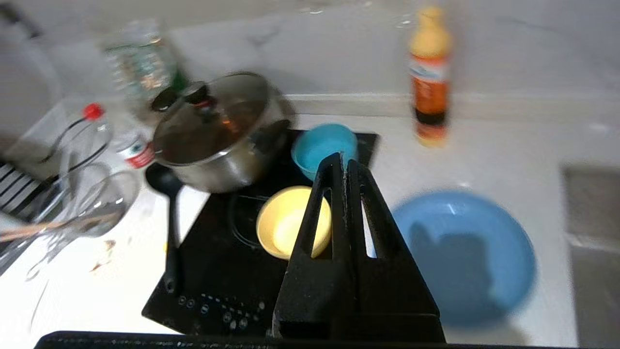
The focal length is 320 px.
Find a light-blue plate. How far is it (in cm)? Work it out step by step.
Location: (462, 251)
Edge pixels: (443, 190), (503, 316)
Span in the image = √((503 - 443)² + (316 - 190)²) = 140 px
Actual span ≈ 18.2 cm
Depth = focal length × actual span / span in the image = 320 × 18.2 / 140 = 41.6 cm
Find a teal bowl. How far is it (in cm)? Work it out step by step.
Location: (322, 145)
Edge pixels: (294, 162), (356, 134)
Span in the image = √((356 - 294)² + (162 - 134)²) = 68 px
Actual span ≈ 12.2 cm
Depth = focal length × actual span / span in the image = 320 × 12.2 / 68 = 57.4 cm
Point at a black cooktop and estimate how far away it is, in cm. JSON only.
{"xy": [218, 286], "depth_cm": 51.0}
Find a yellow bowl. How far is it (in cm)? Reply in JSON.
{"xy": [286, 220], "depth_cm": 53.6}
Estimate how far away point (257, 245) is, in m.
0.535
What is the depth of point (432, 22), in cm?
41.4
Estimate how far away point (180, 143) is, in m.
0.578
